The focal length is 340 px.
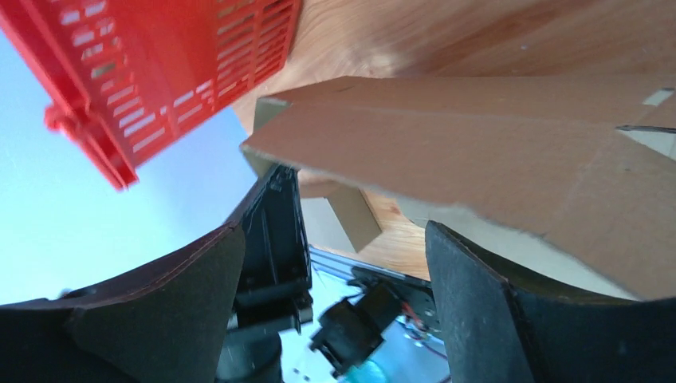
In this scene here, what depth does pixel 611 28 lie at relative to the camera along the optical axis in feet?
0.59

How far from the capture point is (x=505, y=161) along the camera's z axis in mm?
127

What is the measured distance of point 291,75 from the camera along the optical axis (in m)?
0.45

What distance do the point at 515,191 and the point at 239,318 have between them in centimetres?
16.8

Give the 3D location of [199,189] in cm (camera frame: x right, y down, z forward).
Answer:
(-27.6, 0.0, 69.8)

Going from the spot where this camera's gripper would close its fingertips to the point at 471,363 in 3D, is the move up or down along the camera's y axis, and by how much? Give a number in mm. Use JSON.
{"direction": "down", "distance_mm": 32}

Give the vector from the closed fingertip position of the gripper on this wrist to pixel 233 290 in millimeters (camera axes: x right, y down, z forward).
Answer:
(-34, 22, -15)

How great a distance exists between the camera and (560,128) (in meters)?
0.13

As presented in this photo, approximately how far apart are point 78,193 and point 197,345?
64.8cm

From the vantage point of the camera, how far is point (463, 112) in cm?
15.9

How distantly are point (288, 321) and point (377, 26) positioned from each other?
0.25 meters

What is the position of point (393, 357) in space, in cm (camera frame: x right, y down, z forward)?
(12.6, 35.8, 72.7)

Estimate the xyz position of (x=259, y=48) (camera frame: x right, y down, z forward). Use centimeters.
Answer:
(-7.7, -14.5, 34.9)

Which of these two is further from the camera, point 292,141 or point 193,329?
point 292,141

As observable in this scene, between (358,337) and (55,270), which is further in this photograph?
(55,270)

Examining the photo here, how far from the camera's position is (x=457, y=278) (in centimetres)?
10.8

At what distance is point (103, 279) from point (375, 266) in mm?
495

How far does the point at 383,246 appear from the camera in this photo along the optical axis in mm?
506

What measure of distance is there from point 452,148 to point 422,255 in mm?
323

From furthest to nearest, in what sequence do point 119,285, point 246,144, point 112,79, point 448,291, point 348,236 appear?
point 348,236 > point 112,79 > point 246,144 > point 448,291 > point 119,285

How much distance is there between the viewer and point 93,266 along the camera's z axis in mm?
611

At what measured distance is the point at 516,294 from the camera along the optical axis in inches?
2.87

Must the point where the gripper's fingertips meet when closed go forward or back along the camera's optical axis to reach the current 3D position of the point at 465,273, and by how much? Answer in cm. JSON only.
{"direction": "back", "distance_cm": 4.9}

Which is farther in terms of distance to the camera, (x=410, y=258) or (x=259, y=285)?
(x=410, y=258)

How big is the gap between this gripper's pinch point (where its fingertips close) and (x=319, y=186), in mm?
350

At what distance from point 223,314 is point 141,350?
5.2cm

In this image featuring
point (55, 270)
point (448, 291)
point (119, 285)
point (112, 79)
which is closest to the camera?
point (119, 285)
